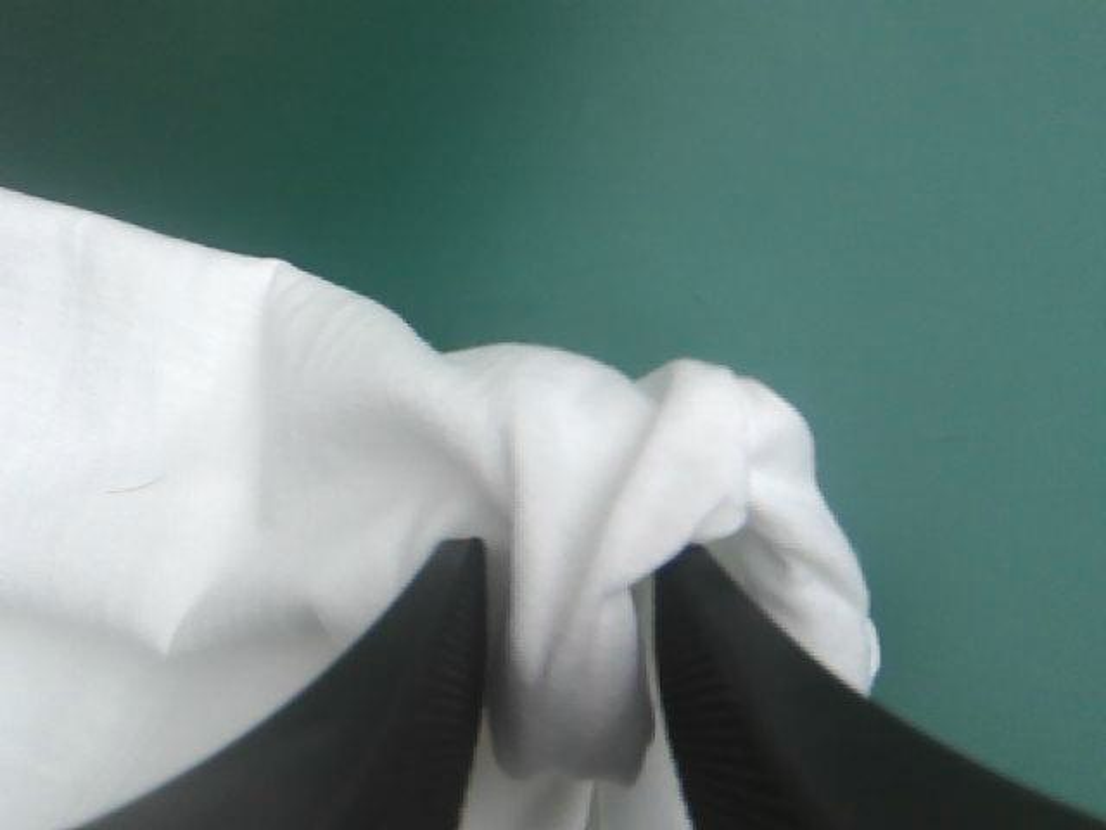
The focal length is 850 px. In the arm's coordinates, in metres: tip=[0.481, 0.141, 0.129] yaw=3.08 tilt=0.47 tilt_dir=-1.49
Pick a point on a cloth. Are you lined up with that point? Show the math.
Cloth: pixel (239, 450)
Going straight down, the gripper lands at: (561, 599)
Gap right in the picture ≈ -0.059 m
Gap up in the picture ≈ 0.020 m
Picture right, in the arm's axes = (cos(yaw), sin(yaw)) = (cos(3.08), sin(3.08)) = (-0.998, 0.062)
Picture up, in the arm's axes = (-sin(yaw), cos(yaw)) = (-0.062, -0.998)
Move = gap right × picture right + gap up × picture up = -0.059 × (-0.998, 0.062) + 0.020 × (-0.062, -0.998) = (0.058, -0.024) m
Target = tip + move = (0.481, 0.141) + (0.058, -0.024) = (0.539, 0.117) m
Length of the move = √(0.058² + (-0.024)²) = 0.063 m
Lined up (within 0.02 m)? 0.063 ≥ 0.02, so no
